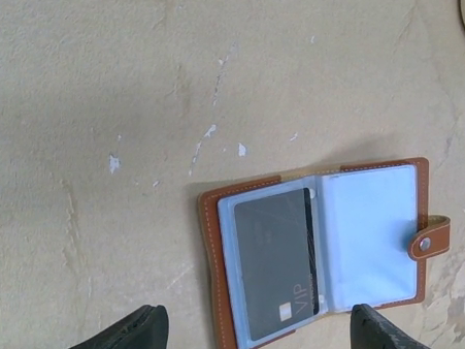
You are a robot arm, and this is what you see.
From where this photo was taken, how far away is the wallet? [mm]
About 283 mm.
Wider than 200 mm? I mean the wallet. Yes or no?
No.
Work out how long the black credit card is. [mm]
About 83 mm.
